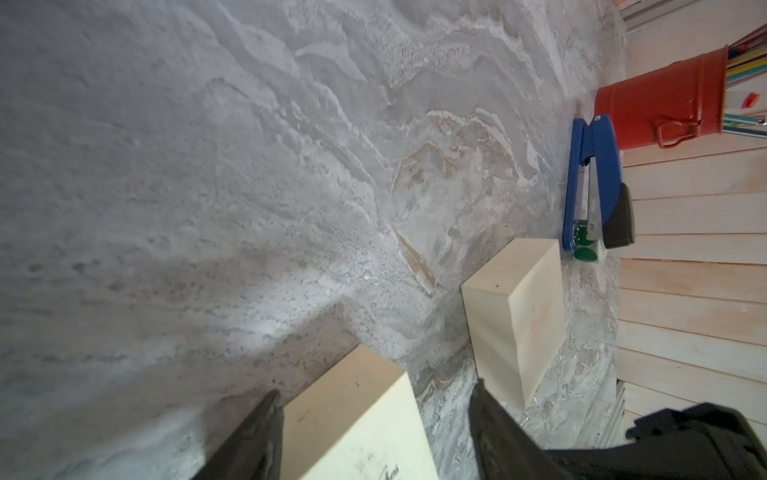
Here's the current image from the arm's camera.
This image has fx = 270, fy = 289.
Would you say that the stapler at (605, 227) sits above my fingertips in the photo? Yes.
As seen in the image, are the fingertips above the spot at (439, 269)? No.
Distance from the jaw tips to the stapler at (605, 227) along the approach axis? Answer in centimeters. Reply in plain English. I'd say 21.3 cm.
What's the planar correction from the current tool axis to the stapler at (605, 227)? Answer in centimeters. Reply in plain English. It's 25.7 cm to the right and 3.0 cm down.
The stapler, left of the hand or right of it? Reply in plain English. Confirmed: right.
